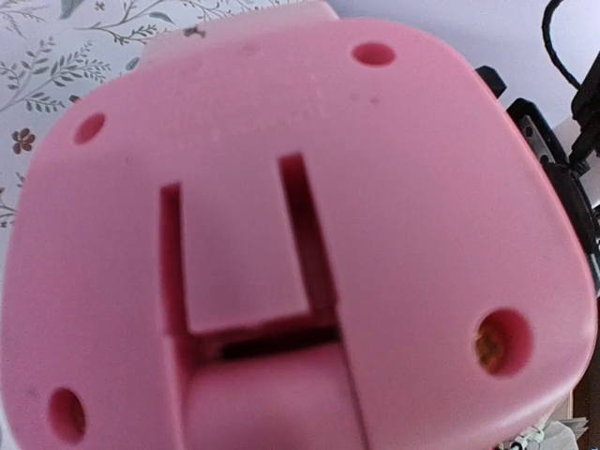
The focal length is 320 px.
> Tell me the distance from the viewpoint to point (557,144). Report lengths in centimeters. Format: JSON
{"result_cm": 13.7}
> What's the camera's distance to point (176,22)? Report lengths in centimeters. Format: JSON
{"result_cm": 24.7}
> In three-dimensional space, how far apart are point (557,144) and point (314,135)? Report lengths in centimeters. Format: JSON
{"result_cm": 17.2}
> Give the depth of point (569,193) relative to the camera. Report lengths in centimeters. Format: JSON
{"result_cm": 11.5}
